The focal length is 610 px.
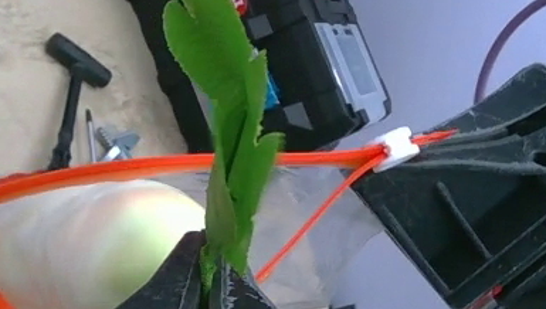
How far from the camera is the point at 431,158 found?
0.216m

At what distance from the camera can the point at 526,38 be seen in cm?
83.0

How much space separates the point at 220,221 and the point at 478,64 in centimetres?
79.8

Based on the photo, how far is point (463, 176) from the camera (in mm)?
229

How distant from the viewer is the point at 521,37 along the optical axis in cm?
83.4

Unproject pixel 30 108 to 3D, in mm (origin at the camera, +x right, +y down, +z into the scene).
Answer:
(-223, -42, 549)

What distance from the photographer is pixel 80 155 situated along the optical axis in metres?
0.574

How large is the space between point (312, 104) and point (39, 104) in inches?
10.75

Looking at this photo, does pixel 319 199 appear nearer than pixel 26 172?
Yes

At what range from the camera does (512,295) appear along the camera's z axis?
0.257 meters

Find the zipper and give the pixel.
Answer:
(117, 170)

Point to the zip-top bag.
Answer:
[102, 223]

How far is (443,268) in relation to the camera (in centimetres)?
24.8

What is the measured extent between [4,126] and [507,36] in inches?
25.50

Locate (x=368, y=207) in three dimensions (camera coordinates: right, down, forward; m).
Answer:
(0.034, 0.019, 0.224)

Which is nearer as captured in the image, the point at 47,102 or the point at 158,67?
the point at 47,102

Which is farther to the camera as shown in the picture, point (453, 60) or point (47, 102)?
point (453, 60)

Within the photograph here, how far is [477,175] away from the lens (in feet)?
0.768

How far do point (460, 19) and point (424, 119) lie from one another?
149 mm
